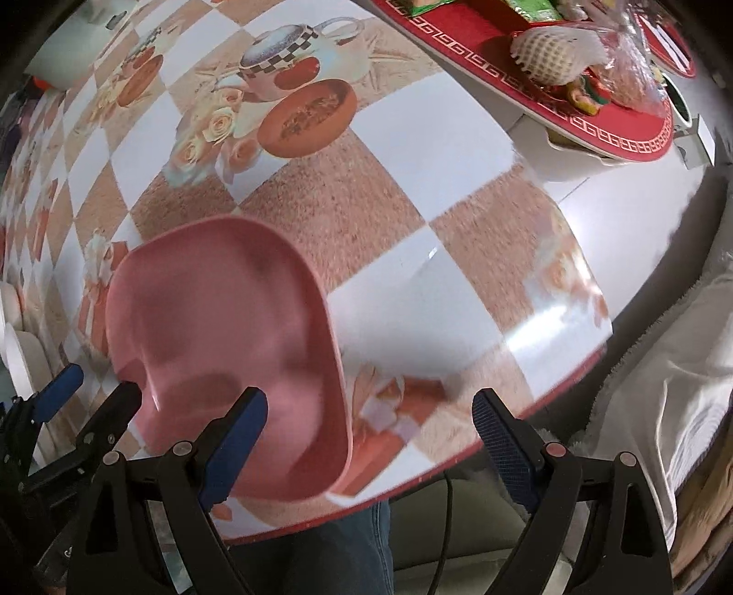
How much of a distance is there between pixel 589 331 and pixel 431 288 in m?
0.099

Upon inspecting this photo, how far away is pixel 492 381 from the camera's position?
0.436ft

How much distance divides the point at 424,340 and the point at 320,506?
0.138 meters

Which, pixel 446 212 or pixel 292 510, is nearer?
pixel 446 212

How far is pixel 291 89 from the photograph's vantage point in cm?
11.8

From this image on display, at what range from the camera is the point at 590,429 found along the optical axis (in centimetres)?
54.5

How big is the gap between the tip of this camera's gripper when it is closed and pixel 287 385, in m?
0.042

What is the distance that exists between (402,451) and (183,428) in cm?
13.3

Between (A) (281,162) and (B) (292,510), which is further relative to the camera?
(B) (292,510)

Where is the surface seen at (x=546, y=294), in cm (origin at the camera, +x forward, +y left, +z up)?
(12.4, -9.2, 0.8)

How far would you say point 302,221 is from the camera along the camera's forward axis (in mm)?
128

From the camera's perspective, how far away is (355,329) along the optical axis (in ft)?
0.438

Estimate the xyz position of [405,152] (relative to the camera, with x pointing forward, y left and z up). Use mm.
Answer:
(120, -18, 76)

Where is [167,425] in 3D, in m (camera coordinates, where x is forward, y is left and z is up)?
(0.133, 0.125, -0.072)

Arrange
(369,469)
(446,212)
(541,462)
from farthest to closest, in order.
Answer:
1. (369,469)
2. (446,212)
3. (541,462)

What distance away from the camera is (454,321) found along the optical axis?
0.129 m

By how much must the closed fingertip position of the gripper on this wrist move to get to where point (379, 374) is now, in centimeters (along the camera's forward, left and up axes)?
(0.7, -0.5, 0.5)

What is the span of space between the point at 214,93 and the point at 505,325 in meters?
0.226

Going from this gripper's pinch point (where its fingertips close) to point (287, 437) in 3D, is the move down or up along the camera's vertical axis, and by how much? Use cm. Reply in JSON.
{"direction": "down", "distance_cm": 3.4}

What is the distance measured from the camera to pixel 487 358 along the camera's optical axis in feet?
0.430

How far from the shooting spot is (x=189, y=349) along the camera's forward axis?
136 mm

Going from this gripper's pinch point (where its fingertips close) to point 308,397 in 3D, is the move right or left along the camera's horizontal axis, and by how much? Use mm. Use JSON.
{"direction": "left", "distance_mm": 31}

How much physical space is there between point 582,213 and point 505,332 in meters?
0.741

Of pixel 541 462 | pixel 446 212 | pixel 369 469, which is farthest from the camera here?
pixel 369 469

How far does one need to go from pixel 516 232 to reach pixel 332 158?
9.7 centimetres

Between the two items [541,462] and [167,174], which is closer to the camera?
[541,462]

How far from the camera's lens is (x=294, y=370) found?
135 mm
